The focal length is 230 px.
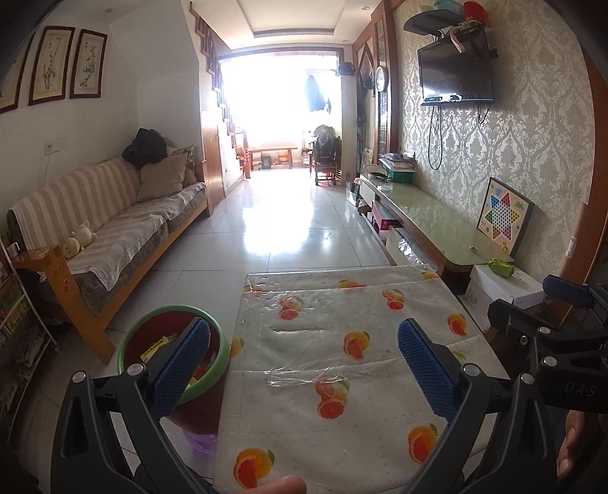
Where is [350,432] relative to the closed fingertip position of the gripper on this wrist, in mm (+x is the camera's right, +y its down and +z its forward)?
(67, 218, 130)

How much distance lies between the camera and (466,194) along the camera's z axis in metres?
1.078

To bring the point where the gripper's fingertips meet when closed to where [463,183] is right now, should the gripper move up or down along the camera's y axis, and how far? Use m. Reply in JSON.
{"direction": "up", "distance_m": 0.459}

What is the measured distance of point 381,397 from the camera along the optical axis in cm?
30.7

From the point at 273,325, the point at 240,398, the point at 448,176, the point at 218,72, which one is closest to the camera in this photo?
the point at 240,398

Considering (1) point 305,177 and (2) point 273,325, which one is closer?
(2) point 273,325

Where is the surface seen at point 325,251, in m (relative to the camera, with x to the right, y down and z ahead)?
(0.147, -0.030, 1.609)

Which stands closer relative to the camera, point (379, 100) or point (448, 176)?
point (448, 176)

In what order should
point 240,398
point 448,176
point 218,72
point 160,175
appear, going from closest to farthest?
1. point 240,398
2. point 448,176
3. point 160,175
4. point 218,72

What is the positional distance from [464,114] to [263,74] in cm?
363.1

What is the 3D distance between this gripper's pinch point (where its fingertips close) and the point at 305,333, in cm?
33.0

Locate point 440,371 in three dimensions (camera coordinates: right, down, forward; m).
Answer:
(0.051, 0.043, 0.068)

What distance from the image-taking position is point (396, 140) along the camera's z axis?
1890 millimetres

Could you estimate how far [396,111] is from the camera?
1.749 meters

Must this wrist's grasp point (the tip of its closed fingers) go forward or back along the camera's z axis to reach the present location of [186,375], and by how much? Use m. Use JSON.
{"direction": "back", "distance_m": 0.050}

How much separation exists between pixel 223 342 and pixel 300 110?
4367 millimetres

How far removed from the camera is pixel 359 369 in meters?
0.361

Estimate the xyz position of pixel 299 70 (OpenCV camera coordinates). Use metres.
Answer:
(-0.093, -3.253, 3.137)

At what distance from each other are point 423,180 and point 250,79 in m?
3.526

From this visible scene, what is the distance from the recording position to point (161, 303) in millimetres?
1116

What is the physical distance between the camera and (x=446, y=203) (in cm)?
129.7

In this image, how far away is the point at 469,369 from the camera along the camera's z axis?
0.205ft

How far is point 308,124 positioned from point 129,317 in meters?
4.219

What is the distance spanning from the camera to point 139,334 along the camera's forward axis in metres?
0.390

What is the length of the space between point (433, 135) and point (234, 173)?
2.798 m

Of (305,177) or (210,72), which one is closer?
(210,72)

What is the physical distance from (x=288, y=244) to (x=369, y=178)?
2.895 feet
